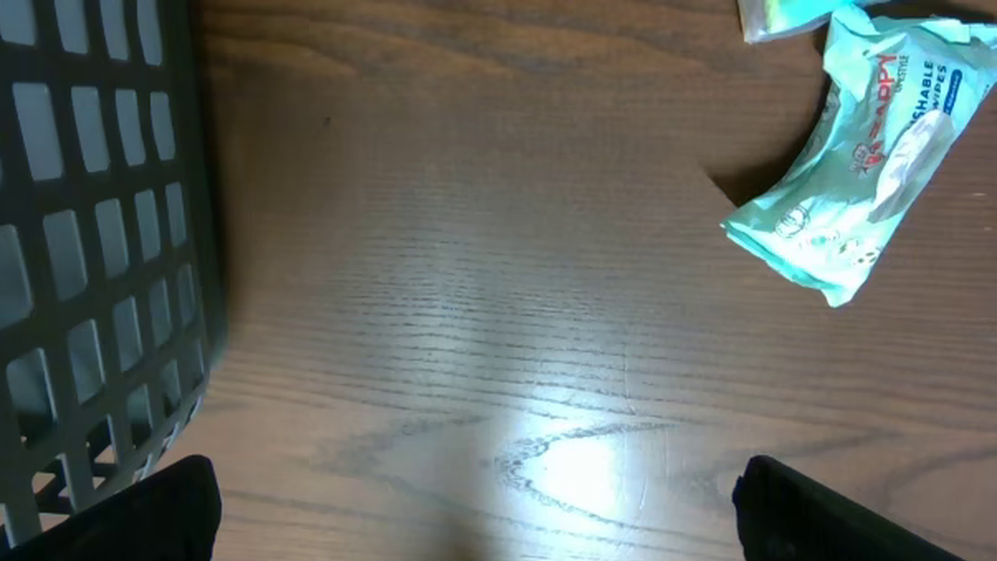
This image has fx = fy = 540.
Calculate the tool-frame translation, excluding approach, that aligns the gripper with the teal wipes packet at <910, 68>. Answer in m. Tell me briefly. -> It's 0.163 m right and 0.062 m up.
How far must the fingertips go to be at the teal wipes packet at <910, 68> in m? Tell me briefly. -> Looks like 0.226 m.
